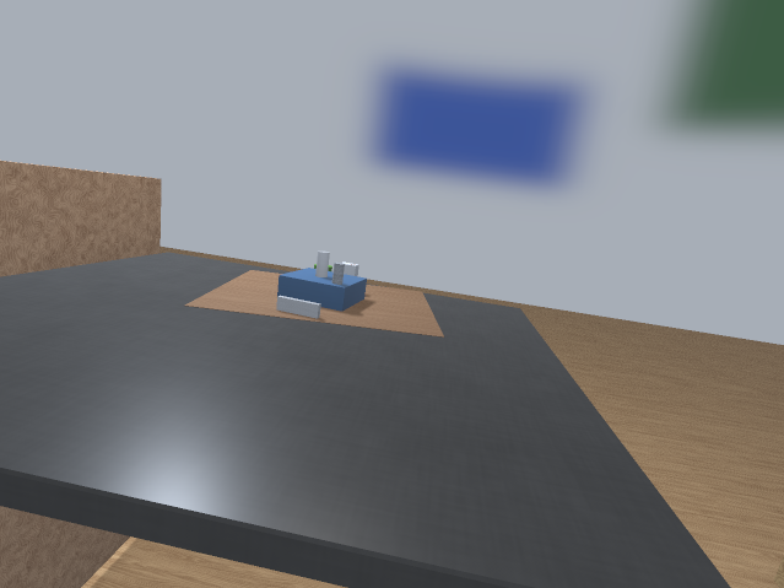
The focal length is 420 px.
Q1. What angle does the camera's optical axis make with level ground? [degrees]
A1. 12

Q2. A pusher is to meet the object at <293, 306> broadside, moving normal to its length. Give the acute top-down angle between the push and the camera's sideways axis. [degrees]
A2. 76

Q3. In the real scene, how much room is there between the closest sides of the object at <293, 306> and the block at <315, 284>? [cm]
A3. 6.1

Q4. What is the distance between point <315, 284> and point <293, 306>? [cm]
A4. 7.5

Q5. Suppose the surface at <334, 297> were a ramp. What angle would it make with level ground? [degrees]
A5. 90

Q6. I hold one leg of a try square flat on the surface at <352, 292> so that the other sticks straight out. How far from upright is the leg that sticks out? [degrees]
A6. 89

